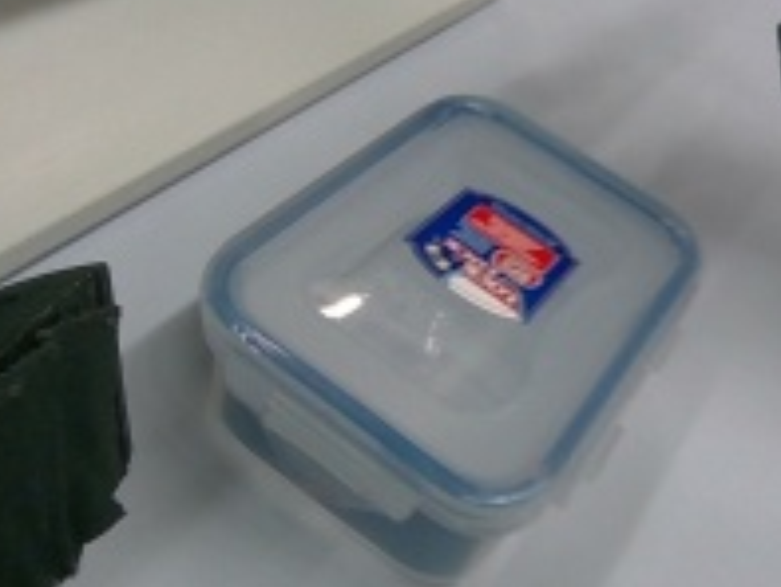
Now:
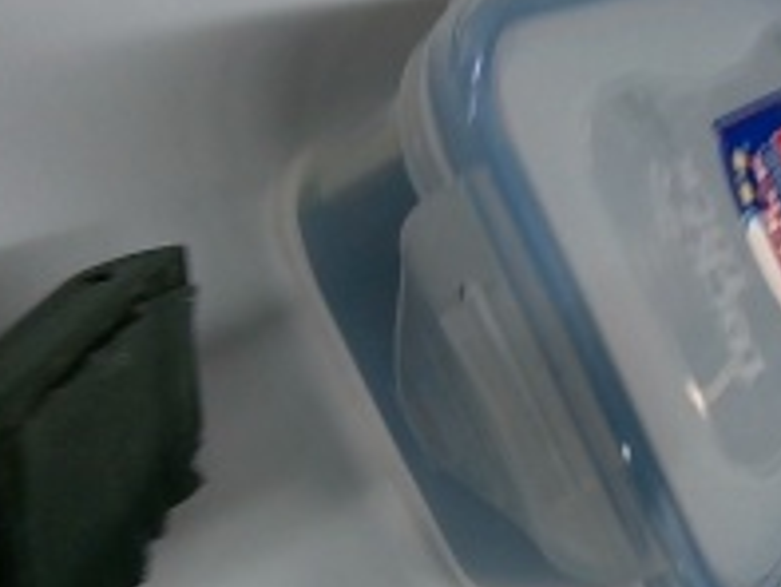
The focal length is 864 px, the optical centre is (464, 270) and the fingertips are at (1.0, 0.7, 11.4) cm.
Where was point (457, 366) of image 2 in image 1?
[296, 444]
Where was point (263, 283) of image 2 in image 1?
[218, 460]
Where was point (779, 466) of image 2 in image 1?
[513, 402]
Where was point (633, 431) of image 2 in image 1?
[382, 426]
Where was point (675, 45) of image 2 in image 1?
[364, 213]
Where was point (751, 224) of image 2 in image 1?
[451, 279]
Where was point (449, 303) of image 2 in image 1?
[263, 413]
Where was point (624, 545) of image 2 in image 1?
[409, 490]
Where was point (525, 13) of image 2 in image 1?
[247, 253]
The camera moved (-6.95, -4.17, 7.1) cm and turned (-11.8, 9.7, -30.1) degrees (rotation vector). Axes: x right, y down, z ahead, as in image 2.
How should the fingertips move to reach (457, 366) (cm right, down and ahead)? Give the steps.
Same point in image 1: (296, 444)
Lens distortion: small
Without the rotation = (296, 444) rotated by (11.8, -9.7, 30.1) degrees = (124, 125)
Parallax in x = 124 - 457 = -333 px
Pixels from centre = 124 - 464 = -340 px
Depth = (focal length * move right - pixels from centre * move ahead) / parallax = (864 * (-6.95) - (-340) * 7.1) / (-333) = (-6004.8 - (-2414)) / (-333) = -3590.8 / (-333) = 10.8 cm
Right of the camera = (x - centre x) * depth / focal length = (457 - 464) * 10.8 / 864 = -0.1 cm
Down from the camera = (y - centre y) * depth / focal length = (366 - 270) * 10.8 / 864 = 1.2 cm
Offset = (right, down, depth) - fingertips = (-0.1, 1.2, 10.8) - (1.0, 0.7, 11.4) = (-1.1, 0.5, -0.6) cm
Between the fingers? yes
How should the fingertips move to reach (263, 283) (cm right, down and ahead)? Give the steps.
Same point in image 1: (218, 460)
Lens distortion: small
Without the rotation = (218, 460) rotated by (11.8, -9.7, 30.1) degrees = (38, 97)
Parallax in x = 38 - 263 = -225 px
Pixels from centre = 38 - 464 = -426 px
Depth = (focal length * move right - pixels from centre * move ahead) / parallax = (864 * (-6.95) - (-426) * 7.1) / (-225) = (-6004.8 - (-3024.6)) / (-225) = -2980.2 / (-225) = 13.2 cm
Right of the camera = (x - centre x) * depth / focal length = (263 - 464) * 13.2 / 864 = -3.1 cm
Down from the camera = (y - centre y) * depth / focal length = (283 - 270) * 13.2 / 864 = 0.2 cm
Offset = (right, down, depth) - fingertips = (-3.1, 0.2, 13.2) - (1.0, 0.7, 11.4) = (-4.1, -0.5, 1.8) cm
Between the fingers? no
